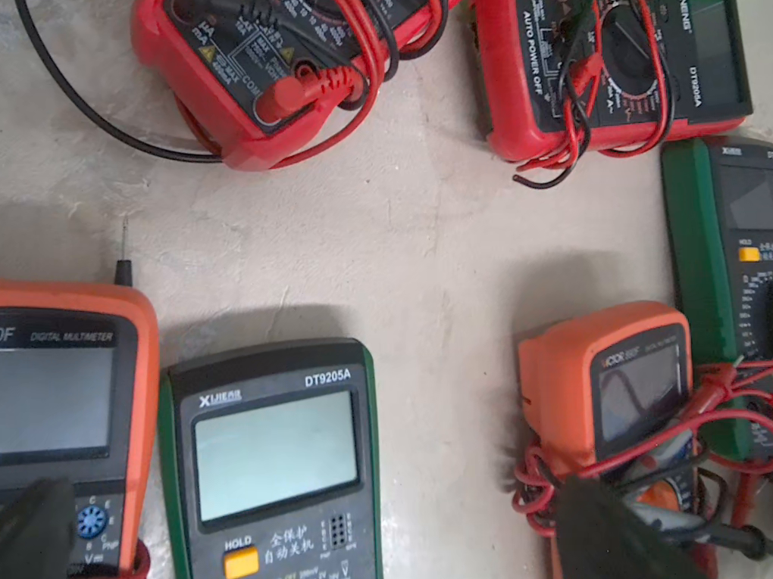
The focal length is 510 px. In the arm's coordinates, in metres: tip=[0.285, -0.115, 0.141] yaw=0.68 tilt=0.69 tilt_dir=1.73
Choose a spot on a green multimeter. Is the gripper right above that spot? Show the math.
Green multimeter: pixel (268, 413)
Spot straight below the gripper: (217, 395)
Error right in the picture ~ 0.019 m
Error up in the picture ~ -0.008 m
Picture right, in the arm's axes = (cos(yaw), sin(yaw)) = (cos(0.68), sin(0.68)) = (0.778, 0.629)
Picture up, in the arm's axes = (-sin(yaw), cos(yaw)) = (-0.629, 0.778)
Move = error right * picture right + error up * picture up = 0.019 * (0.778, 0.629) + (-0.008) * (-0.629, 0.778) = (0.020, 0.006) m
Target = tip + move = (0.285, -0.115) + (0.020, 0.006) = (0.305, -0.109) m
Distance to move = sqrt(0.020**2 + 0.006**2) = 0.021 m
Lined up (within 0.02 m)? 0.021 >= 0.02, so no
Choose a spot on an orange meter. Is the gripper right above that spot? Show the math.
Orange meter: pixel (5, 378)
Spot straight below the gripper: (217, 395)
Error right in the picture ~ -0.065 m
Error up in the picture ~ 0.012 m
Picture right, in the arm's axes = (cos(yaw), sin(yaw)) = (cos(0.68), sin(0.68)) = (0.778, 0.629)
Picture up, in the arm's axes = (-sin(yaw), cos(yaw)) = (-0.629, 0.778)
Move = error right * picture right + error up * picture up = -0.065 * (0.778, 0.629) + 0.012 * (-0.629, 0.778) = (-0.058, -0.032) m
Target = tip + move = (0.285, -0.115) + (-0.058, -0.032) = (0.227, -0.147) m
Distance to move = sqrt((-0.058)**2 + (-0.032)**2) = 0.066 m
Lined up (within 0.02 m)? 0.066 >= 0.02, so no
